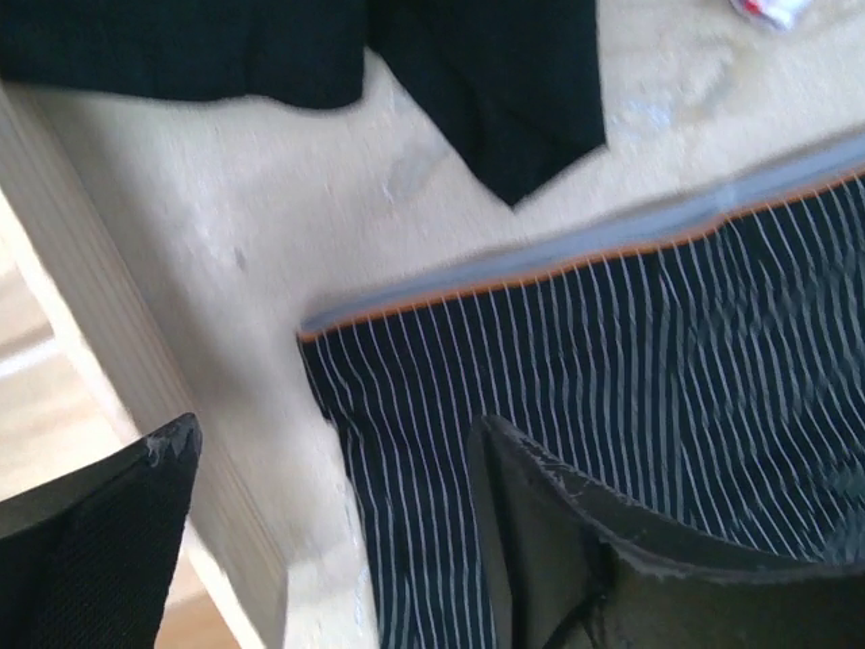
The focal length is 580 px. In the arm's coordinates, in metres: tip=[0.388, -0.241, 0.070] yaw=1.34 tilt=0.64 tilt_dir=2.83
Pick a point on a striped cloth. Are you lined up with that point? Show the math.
Striped cloth: at (711, 361)
Spot straight below the gripper: (343, 375)
Error right in the image ≈ 0.131 m
Error up in the image ≈ 0.004 m
Image right, in the arm's axes = (cos(yaw), sin(yaw)) = (cos(1.34), sin(1.34)) = (0.229, 0.973)
Image up, in the arm's axes = (-sin(yaw), cos(yaw)) = (-0.973, 0.229)
Move = error right · image right + error up · image up = 0.131 · (0.229, 0.973) + 0.004 · (-0.973, 0.229) = (0.026, 0.128) m
Target = tip + move = (0.388, -0.241) + (0.026, 0.128) = (0.414, -0.113) m
Length of the move = √(0.026² + 0.128²) = 0.131 m
Lined up (within 0.02 m)? 0.131 ≥ 0.02, so no
